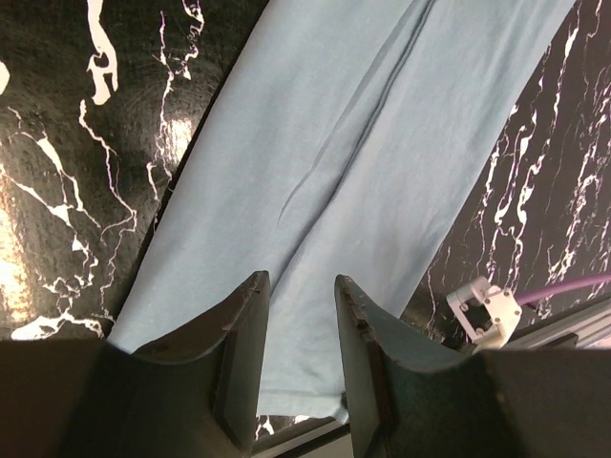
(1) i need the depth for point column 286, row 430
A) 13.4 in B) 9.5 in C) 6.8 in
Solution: A
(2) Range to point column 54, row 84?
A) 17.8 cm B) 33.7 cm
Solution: A
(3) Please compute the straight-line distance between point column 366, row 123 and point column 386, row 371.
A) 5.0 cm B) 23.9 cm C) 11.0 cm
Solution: B
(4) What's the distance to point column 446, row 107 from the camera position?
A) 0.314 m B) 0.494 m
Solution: A
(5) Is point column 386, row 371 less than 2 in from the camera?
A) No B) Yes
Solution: A
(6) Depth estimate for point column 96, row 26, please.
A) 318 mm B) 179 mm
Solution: B
